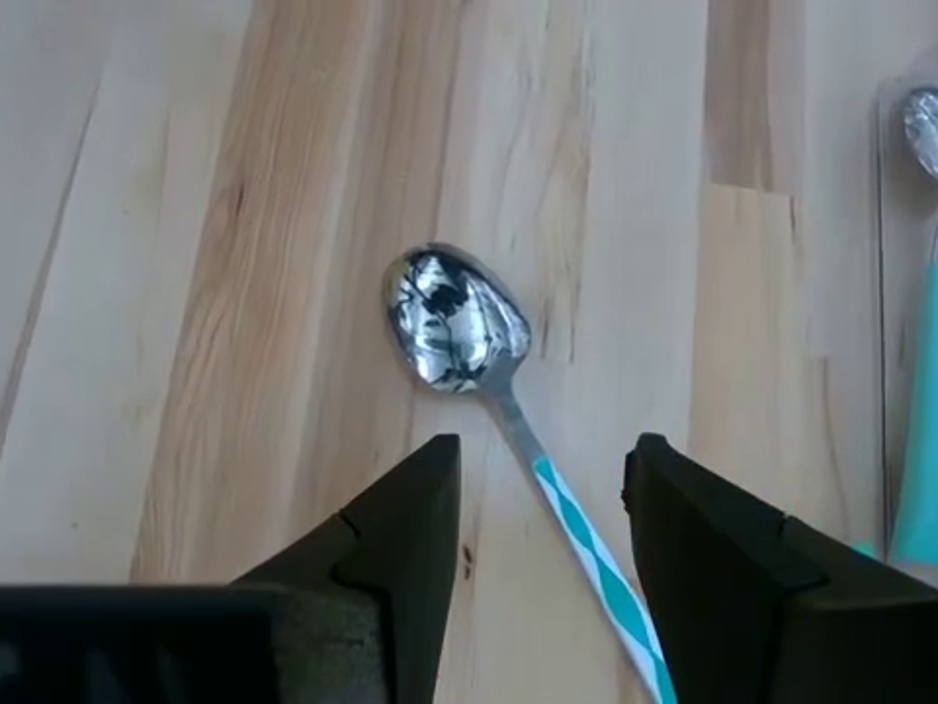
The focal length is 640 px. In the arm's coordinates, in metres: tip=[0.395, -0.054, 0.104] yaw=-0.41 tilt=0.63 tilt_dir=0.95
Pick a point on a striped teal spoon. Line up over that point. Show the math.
Striped teal spoon: at (514, 419)
Going straight down, the gripper lands at: (465, 494)
Error right in the picture ≈ 0.015 m
Error up in the picture ≈ 0.023 m
Picture right, in the arm's axes = (cos(yaw), sin(yaw)) = (cos(-0.41), sin(-0.41)) = (0.917, -0.399)
Picture up, in the arm's axes = (-sin(yaw), cos(yaw)) = (0.399, 0.917)
Move = error right · picture right + error up · picture up = 0.015 · (0.917, -0.399) + 0.023 · (0.399, 0.917) = (0.023, 0.015) m
Target = tip + move = (0.395, -0.054) + (0.023, 0.015) = (0.418, -0.039) m
Distance to move = √(0.023² + 0.015²) = 0.027 m
Lined up before moving (within 0.02 m)? 0.027 ≥ 0.02, so no
